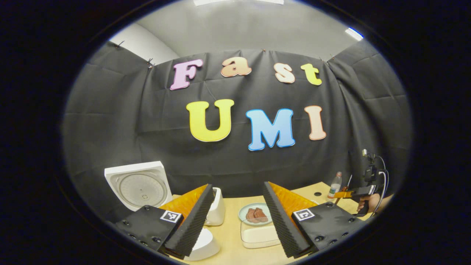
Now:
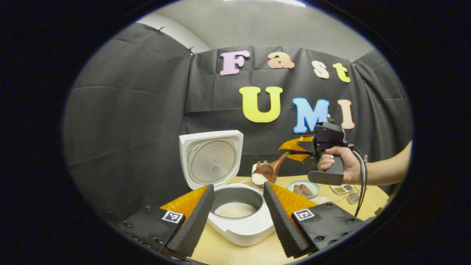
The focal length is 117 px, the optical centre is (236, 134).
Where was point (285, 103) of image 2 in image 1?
[239, 118]
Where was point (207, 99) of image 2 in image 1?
[157, 117]
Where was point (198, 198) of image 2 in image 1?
on the gripper
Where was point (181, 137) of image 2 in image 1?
[105, 169]
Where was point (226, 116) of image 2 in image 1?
[175, 136]
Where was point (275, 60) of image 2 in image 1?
[230, 67]
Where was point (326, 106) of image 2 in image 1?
[288, 117]
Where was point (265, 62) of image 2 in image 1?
[218, 70]
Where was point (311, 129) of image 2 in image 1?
[270, 145]
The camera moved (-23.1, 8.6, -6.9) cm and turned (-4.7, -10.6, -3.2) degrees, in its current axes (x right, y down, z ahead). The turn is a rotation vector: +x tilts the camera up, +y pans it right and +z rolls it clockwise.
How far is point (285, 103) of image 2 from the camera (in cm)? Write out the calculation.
Same point in image 1: (239, 118)
Lens distortion: too large to triangulate
Depth ≈ 85.9 cm
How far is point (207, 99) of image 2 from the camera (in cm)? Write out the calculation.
Same point in image 1: (157, 117)
Lens distortion: too large to triangulate
Depth ≈ 96.5 cm
